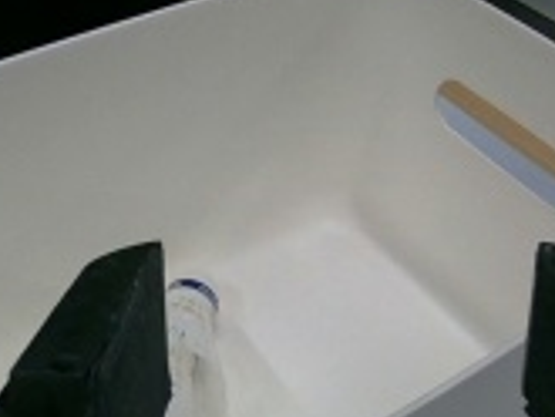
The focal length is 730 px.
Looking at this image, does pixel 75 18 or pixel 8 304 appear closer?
pixel 8 304

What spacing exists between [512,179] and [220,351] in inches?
5.93

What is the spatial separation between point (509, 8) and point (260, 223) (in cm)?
143.0

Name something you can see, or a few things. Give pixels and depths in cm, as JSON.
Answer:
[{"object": "dark cap", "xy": [193, 307], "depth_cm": 34.4}]

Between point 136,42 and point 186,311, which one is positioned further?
point 186,311

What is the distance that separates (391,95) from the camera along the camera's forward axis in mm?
346

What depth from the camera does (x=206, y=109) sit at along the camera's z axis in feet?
1.049

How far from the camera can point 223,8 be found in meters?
0.293

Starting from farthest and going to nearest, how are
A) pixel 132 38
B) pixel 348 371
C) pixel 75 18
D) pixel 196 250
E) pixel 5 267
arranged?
pixel 75 18 → pixel 196 250 → pixel 348 371 → pixel 5 267 → pixel 132 38

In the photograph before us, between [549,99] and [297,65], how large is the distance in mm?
111

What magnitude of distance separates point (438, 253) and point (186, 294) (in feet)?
0.407

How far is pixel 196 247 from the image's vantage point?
361 mm

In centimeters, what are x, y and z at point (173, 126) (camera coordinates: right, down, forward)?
(-4.4, -3.5, 31.5)

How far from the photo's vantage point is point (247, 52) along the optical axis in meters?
0.313

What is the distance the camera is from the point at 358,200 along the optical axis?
38.9 centimetres

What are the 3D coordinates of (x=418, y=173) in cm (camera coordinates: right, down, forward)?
(6.8, -1.7, 35.1)

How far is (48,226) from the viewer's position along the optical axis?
0.304 m

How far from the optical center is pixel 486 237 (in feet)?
1.080
